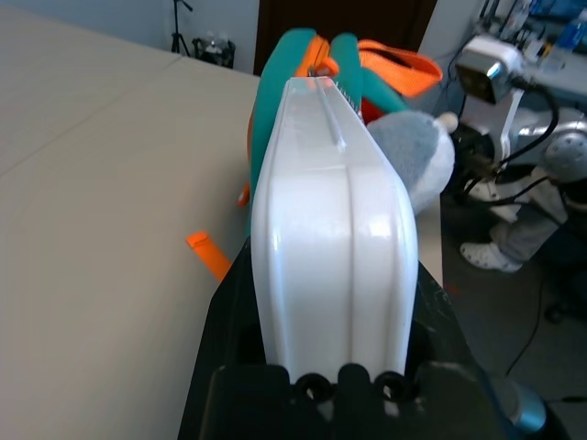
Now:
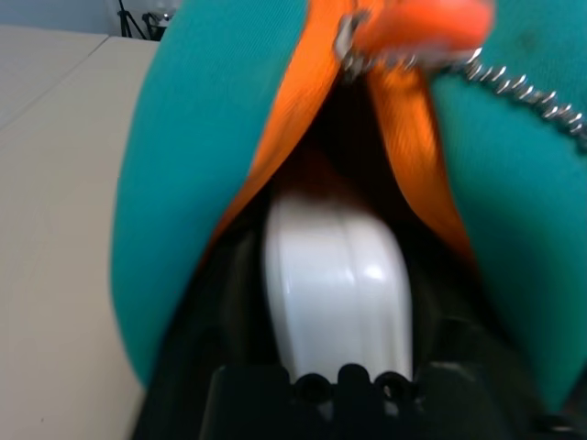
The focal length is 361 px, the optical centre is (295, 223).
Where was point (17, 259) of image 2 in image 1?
[116, 181]
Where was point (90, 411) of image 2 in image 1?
[155, 259]
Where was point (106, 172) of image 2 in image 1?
[170, 144]
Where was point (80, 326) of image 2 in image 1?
[151, 220]
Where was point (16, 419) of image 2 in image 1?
[116, 254]
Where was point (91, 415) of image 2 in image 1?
[156, 261]
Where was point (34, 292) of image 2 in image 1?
[125, 199]
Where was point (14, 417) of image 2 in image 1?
[115, 253]
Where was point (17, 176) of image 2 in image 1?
[115, 136]
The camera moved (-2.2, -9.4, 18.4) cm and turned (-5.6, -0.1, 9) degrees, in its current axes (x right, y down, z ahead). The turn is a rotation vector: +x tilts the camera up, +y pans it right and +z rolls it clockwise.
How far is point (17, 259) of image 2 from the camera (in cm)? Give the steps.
In image 1: (116, 181)
Lens distortion: small
With the camera's turn undone = (116, 181) rotated by (5.6, 0.1, -9) degrees = (107, 174)
Parallax in x = 107 - 17 = 90 px
Pixels from centre = 107 - 295 = -188 px
Depth = (focal length * move right - pixels from centre * move ahead) / parallax = (361 * (-2.2) - (-188) * 18.4) / 90 = (-794.2 - (-3459.2)) / 90 = 2665 / 90 = 29.6 cm
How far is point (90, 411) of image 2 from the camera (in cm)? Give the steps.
In image 1: (155, 259)
Lens distortion: small
With the camera's turn undone = (155, 259) rotated by (5.6, 0.1, -9) degrees = (161, 245)
Parallax in y = 245 - 411 = -166 px
Pixels from centre = 245 - 223 = 22 px
Depth = (focal length * move down - pixels from centre * move ahead) / parallax = (361 * (-9.4) - 22 * 18.4) / (-166) = (-3393.4 - 404.8) / (-166) = -3798.2 / (-166) = 22.9 cm
